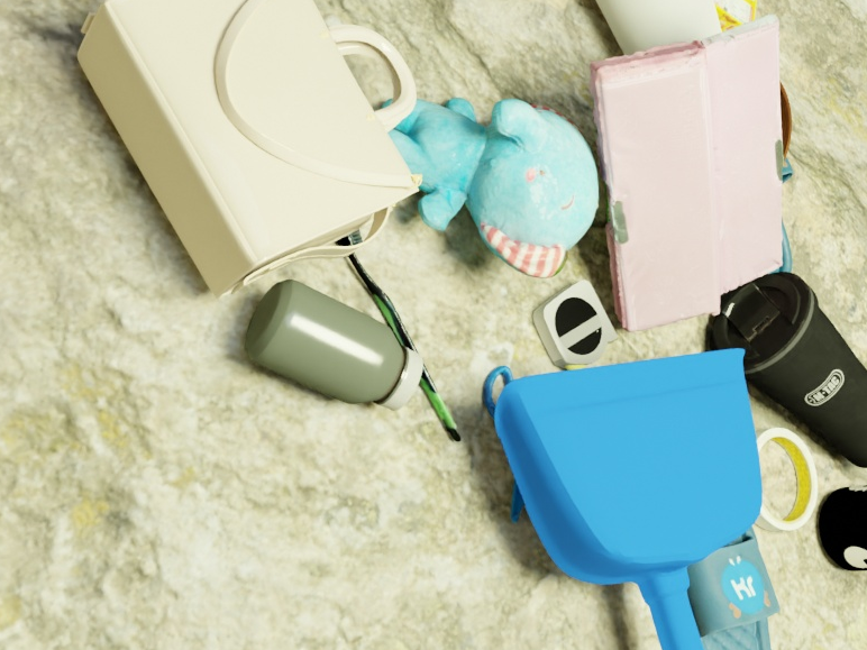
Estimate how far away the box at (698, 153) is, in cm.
83.2
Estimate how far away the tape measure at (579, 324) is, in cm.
84.1
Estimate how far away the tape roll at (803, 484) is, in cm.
95.0
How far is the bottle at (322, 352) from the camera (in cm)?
68.2
